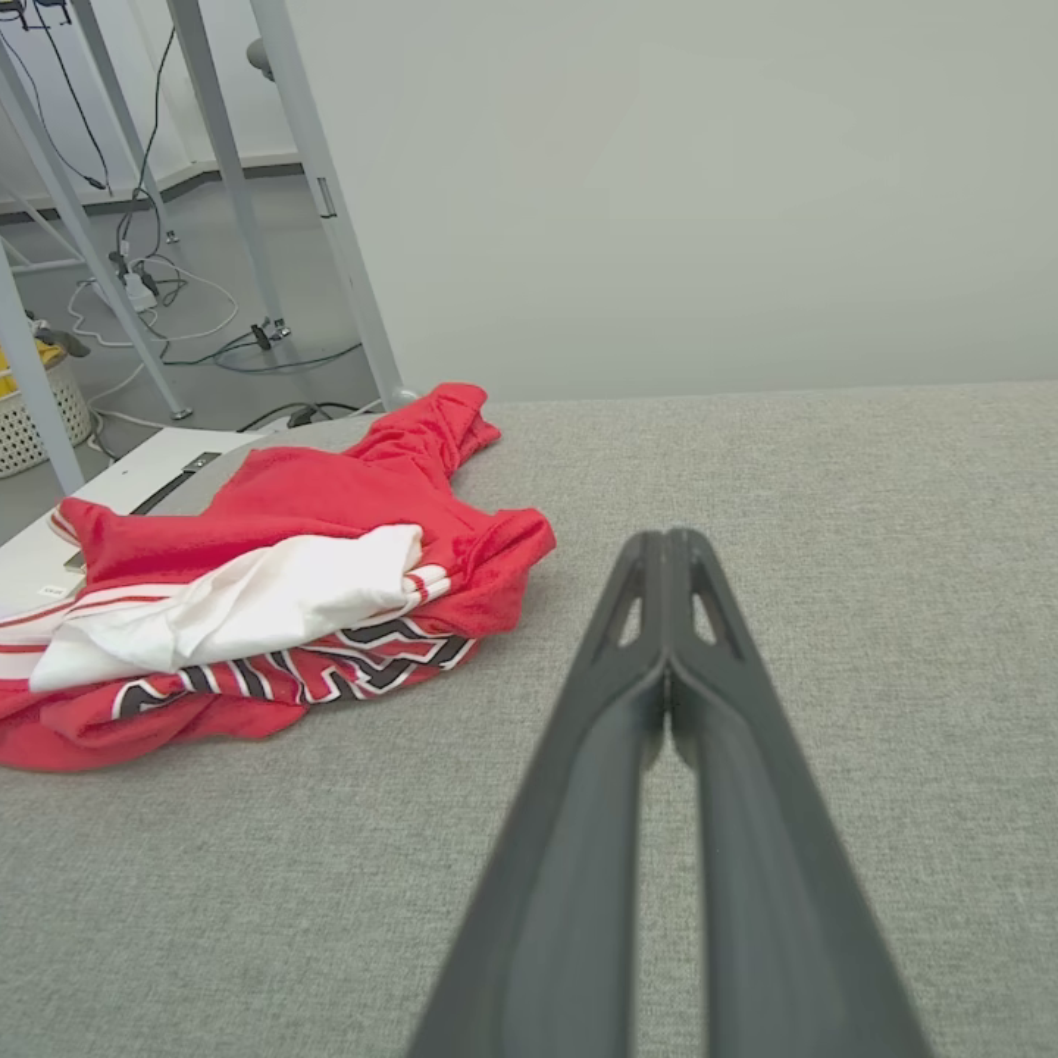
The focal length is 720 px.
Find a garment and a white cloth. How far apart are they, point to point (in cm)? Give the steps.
Garment: pixel (199, 592), depth ~ 25.6 cm
White cloth: pixel (316, 585), depth ~ 25.5 cm
Offset in the image plane ~ 4.4 cm
Depth offset = 25.6 - 25.5 = 0.1 cm
Distance = sqrt(offset in the image plane**2 + depth offset**2) = sqrt(4.4**2 + 0.1**2) = 4.4 cm
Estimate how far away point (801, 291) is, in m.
0.642
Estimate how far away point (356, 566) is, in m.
0.257
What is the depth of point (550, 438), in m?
0.428
